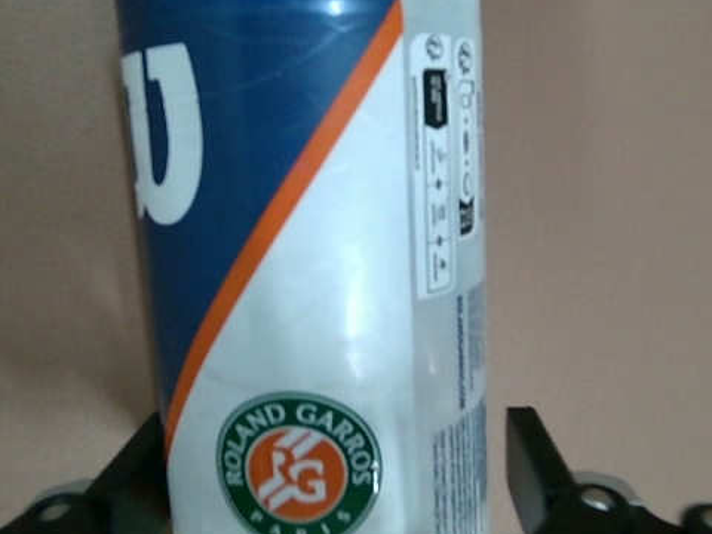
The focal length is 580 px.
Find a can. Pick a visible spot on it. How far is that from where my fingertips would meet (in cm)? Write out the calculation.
Where the fingertips would meet: pixel (345, 422), depth ≈ 16.4 cm
Can: pixel (301, 28), depth ≈ 9.7 cm
Forward = object depth - fingertip depth = 9.7 - 16.4 = -6.7 cm
Right of the fingertips ≈ -0.3 cm
Down from the fingertips ≈ -9.1 cm
Total distance = √(forward² + right² + down²) = √((-6.7)² + (-0.3)² + (-9.1)²) = 11.3 cm
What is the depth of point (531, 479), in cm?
12.3
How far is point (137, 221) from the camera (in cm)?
15.3
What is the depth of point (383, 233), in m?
0.105
